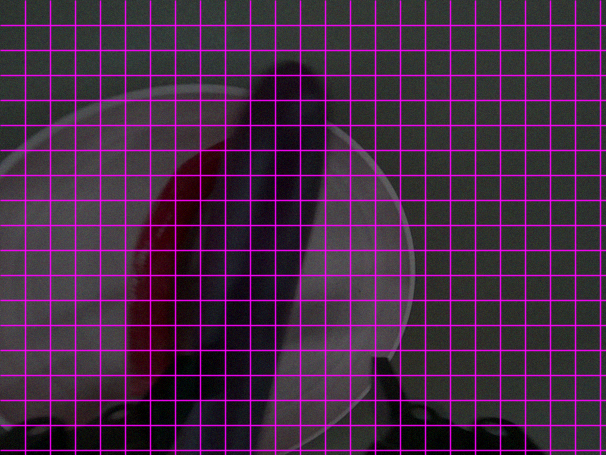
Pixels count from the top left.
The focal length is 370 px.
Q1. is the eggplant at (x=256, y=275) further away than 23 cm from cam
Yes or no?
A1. No.

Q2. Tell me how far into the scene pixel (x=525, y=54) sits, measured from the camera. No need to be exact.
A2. 19 cm.

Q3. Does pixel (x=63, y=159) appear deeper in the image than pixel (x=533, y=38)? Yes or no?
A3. No.

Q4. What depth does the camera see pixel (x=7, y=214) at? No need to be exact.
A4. 14 cm.

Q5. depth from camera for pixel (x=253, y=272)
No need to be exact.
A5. 14 cm.

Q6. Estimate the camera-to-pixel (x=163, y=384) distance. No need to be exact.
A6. 13 cm.

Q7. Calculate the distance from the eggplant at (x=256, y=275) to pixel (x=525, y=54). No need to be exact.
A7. 18 cm.

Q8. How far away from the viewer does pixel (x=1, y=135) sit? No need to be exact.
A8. 14 cm.

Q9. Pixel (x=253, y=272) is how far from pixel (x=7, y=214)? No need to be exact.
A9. 9 cm.

